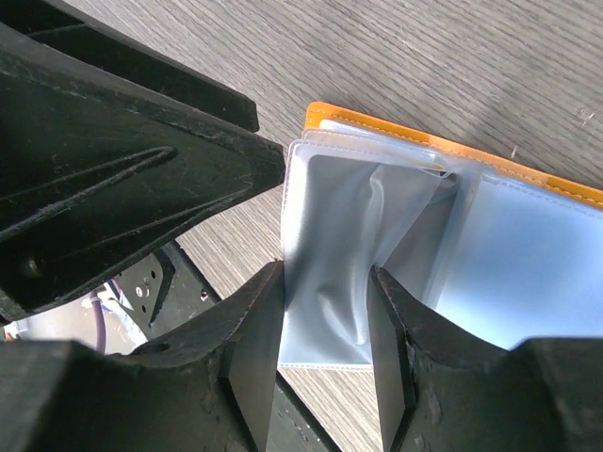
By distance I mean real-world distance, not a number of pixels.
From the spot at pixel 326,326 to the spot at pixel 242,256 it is one hundred millimetres.
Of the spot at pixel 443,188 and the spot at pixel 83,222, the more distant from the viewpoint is the spot at pixel 443,188.
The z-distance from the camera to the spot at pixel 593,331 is one hundred thirteen millimetres.
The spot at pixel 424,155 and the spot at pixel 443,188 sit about thirteen millimetres from each other.
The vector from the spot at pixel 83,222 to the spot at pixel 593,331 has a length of one hundred forty-seven millimetres.
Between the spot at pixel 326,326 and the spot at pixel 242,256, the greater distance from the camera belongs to the spot at pixel 242,256.
